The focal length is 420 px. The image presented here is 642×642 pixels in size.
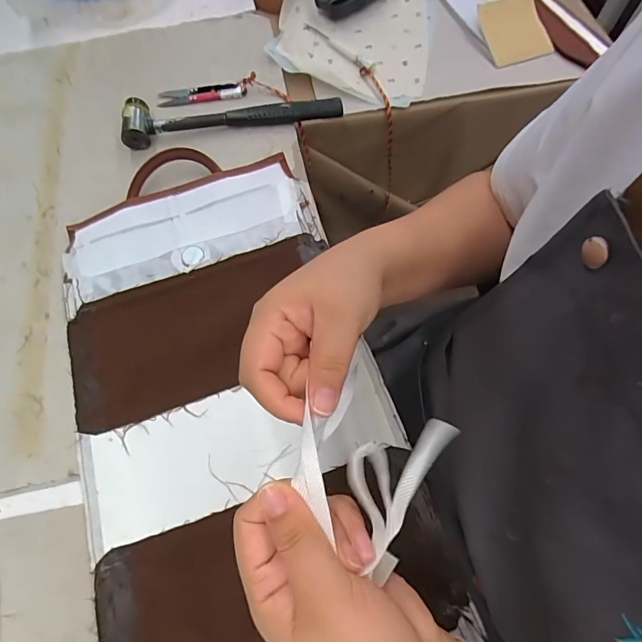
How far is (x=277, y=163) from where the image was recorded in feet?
1.40

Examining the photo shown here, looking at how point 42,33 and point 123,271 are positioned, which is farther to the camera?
point 42,33

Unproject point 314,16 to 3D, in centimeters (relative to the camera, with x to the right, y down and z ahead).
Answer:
(-0.9, -42.0, 57.9)

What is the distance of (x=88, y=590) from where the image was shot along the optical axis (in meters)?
0.30

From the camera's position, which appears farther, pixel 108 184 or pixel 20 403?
pixel 108 184

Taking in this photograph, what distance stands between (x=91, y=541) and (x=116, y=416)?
0.303 feet

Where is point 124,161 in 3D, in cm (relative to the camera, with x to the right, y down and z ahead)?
(-22.2, -18.0, 47.3)

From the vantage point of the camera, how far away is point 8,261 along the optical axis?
0.42 m

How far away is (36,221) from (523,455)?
49.5cm

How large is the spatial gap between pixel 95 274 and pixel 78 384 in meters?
0.11

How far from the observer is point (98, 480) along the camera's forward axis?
1.090 ft

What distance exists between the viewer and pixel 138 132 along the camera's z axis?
1.486ft

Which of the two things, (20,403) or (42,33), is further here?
(42,33)

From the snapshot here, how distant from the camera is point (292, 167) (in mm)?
455

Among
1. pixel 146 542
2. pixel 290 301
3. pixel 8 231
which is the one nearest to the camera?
pixel 290 301

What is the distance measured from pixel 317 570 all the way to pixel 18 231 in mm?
455

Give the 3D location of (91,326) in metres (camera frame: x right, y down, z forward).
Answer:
(-0.208, 0.005, 0.380)

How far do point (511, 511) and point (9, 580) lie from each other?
35.9cm

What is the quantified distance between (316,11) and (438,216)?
1.443 ft

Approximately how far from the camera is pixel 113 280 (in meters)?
0.40

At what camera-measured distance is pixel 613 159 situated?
19.7 cm

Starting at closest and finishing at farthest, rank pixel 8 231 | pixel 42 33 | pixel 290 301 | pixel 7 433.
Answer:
pixel 290 301, pixel 7 433, pixel 8 231, pixel 42 33

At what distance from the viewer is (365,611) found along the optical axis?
0.559 feet
